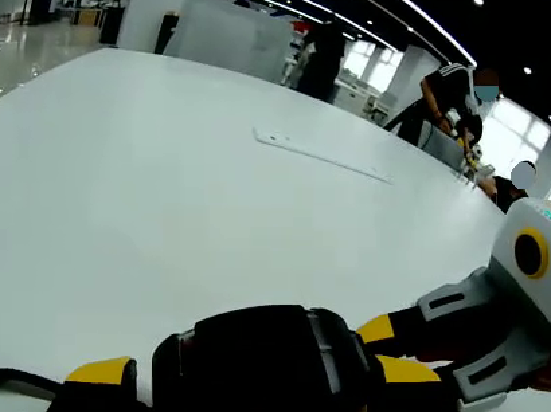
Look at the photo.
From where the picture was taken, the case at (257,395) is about 6.4 centimeters away.
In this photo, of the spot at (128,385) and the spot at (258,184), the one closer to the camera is the spot at (128,385).
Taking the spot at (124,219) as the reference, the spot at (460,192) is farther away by 73.6 centimeters.
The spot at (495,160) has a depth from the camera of 430.8 centimeters.
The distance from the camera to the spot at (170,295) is 16.9 centimeters.
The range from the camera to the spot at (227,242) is 23.3 centimeters.
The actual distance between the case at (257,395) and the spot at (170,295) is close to 12.4 centimeters.
